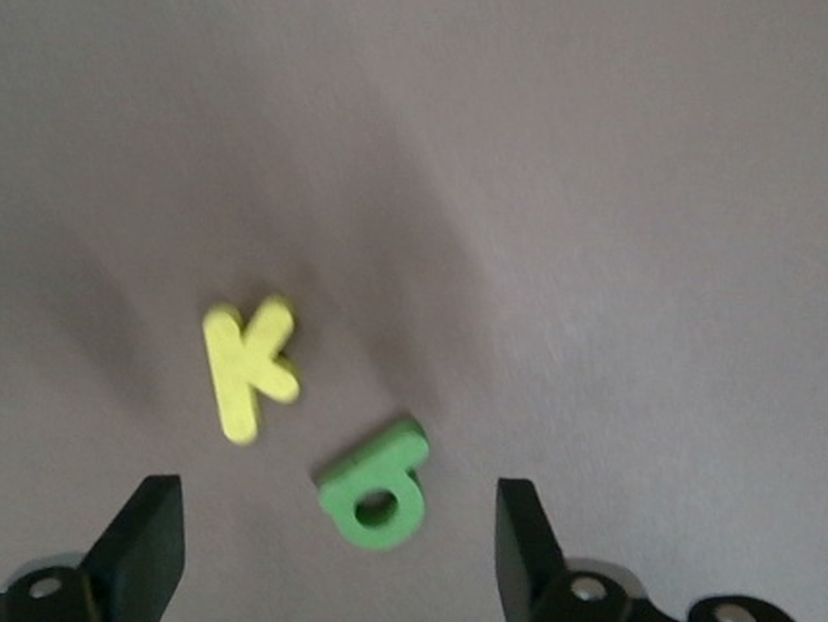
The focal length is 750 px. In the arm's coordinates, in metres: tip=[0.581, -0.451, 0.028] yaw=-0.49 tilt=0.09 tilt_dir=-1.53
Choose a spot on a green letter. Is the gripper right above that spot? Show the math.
Green letter: at (375, 481)
Where the gripper would land: (339, 478)
Offset right in the image ~ 0.010 m
Offset up in the image ~ -0.002 m
Image right, in the arm's axes = (cos(yaw), sin(yaw)) = (cos(-0.49), sin(-0.49)) = (0.882, -0.471)
Image up, in the arm's axes = (-sin(yaw), cos(yaw)) = (0.471, 0.882)
Move = offset right * image right + offset up * image up = 0.010 * (0.882, -0.471) + (-0.002) * (0.471, 0.882) = (0.008, -0.006) m
New position = tip + move = (0.581, -0.451) + (0.008, -0.006) = (0.589, -0.457) m
Distance to move = sqrt(0.008**2 + (-0.006)**2) = 0.010 m
Lined up (within 0.02 m)? 0.010 < 0.02, so yes
